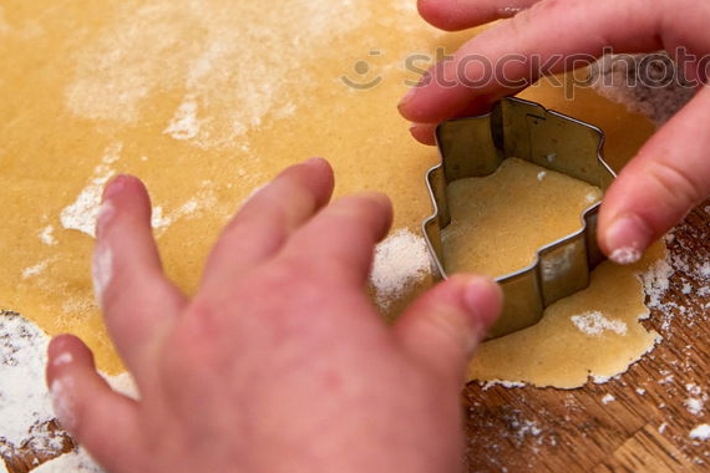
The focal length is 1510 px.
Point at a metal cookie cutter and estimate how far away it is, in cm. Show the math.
Location: (544, 152)
Edges: (502, 100), (542, 316)
Apparent size = √((542 − 502)² + (316 − 100)²) = 220 px
Actual size ≈ 5.3 cm
Distance from the camera = focal length × actual size ÷ apparent size = 1510 × 5.3 ÷ 220 = 36.4 cm
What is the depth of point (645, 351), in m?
0.348
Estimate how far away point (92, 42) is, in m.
0.411
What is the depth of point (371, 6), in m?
0.415
